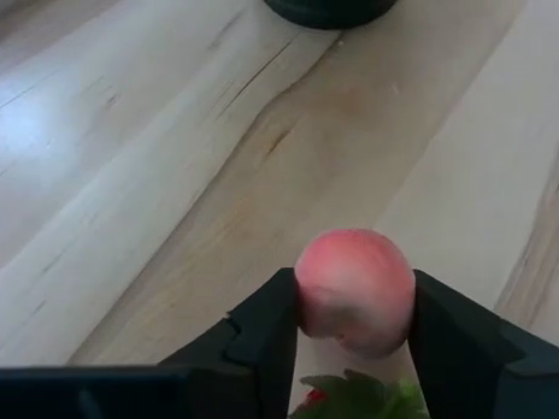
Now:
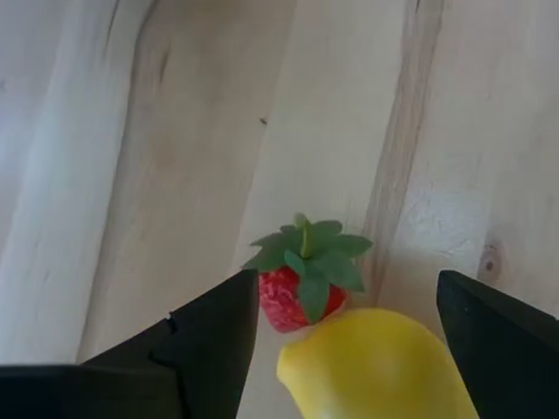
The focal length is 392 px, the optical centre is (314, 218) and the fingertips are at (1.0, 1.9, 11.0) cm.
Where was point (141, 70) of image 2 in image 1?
[252, 139]
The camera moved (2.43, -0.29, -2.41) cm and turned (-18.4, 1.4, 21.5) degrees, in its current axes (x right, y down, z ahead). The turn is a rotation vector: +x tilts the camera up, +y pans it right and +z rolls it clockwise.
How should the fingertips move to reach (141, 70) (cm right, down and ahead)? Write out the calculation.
Match in image 1: (252, 139)
Lens distortion: small
Corrected for the turn = (252, 139) rotated by (18.4, -1.4, -21.5) degrees = (181, 32)
Disparity in x = 181 - 141 = 40 px
Pixels from centre = 181 - 314 = -133 px
Depth = (focal length * move right - pixels from centre * move ahead) / disparity = (392 * 2.43 - (-133) * (-2.41)) / 40 = (952.56 - 320.53) / 40 = 632.03 / 40 = 15.8 cm
Right of the camera = (x - centre x) * depth / focal length = (141 - 314) * 15.8 / 392 = -7.0 cm
Down from the camera = (y - centre y) * depth / focal length = (70 - 218) * 15.8 / 392 = -6.0 cm
Offset = (right, down, depth) - fingertips = (-7.0, -6.0, 15.8) - (1.0, 1.9, 11.0) = (-8.0, -7.9, 4.8) cm
Between the fingers? no
